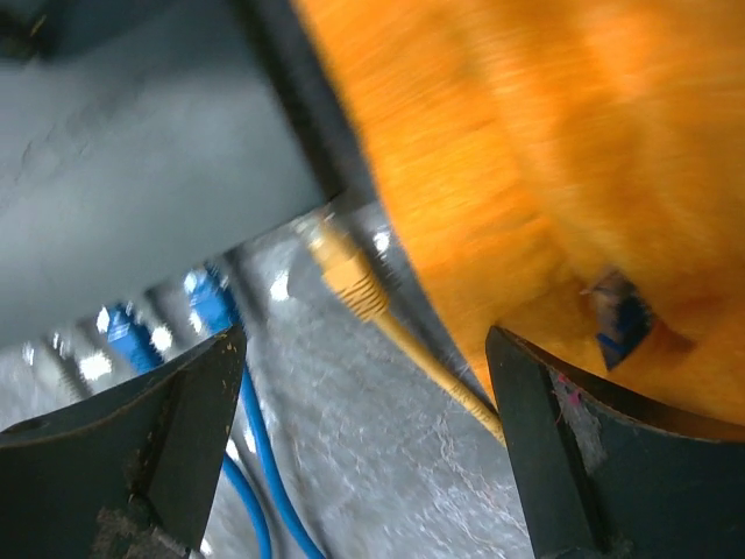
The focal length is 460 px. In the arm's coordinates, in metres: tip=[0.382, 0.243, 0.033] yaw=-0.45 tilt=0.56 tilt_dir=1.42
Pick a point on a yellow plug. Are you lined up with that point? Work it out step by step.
Yellow plug: at (350, 278)
Where the gripper would land: (374, 318)
Offset right in the image ~ -0.006 m
Offset up in the image ~ 0.021 m
Image right, in the arm's axes = (cos(yaw), sin(yaw)) = (cos(-0.45), sin(-0.45)) = (0.900, -0.435)
Image up, in the arm's axes = (-sin(yaw), cos(yaw)) = (0.435, 0.900)
Move = offset right * image right + offset up * image up = -0.006 * (0.900, -0.435) + 0.021 * (0.435, 0.900) = (0.004, 0.022) m
New position = tip + move = (0.382, 0.243) + (0.004, 0.022) = (0.386, 0.265) m
Length of the move = sqrt(0.004**2 + 0.022**2) = 0.022 m
Lined up (within 0.02 m)? 0.022 >= 0.02, so no
